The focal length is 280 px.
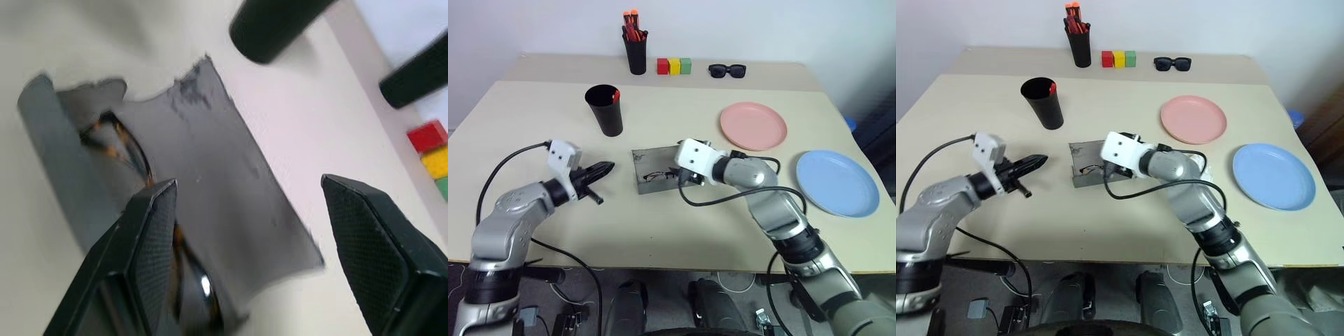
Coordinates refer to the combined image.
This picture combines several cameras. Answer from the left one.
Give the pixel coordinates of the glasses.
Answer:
(130, 156)

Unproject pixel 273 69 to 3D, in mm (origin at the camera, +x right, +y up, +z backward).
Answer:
(58, 108, -304)

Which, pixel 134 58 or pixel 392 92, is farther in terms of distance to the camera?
pixel 392 92

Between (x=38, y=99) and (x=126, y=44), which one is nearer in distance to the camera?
(x=38, y=99)

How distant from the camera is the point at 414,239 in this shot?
0.199ft

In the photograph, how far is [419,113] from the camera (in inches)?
20.78

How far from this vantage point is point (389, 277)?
0.062 meters

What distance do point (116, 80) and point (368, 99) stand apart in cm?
38.7

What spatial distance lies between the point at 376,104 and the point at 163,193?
0.453 m

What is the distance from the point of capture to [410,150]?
1.435 feet

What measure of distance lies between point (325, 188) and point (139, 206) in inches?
2.58

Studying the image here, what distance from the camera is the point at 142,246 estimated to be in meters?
0.065

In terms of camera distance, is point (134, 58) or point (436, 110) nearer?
point (134, 58)

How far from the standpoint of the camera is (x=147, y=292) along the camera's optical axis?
67 mm

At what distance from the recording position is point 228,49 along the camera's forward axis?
27.1 centimetres

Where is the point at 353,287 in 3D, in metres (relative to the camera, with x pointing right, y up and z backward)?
(0.038, -0.034, -0.078)

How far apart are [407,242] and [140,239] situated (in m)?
0.060

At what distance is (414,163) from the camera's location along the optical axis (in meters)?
0.424
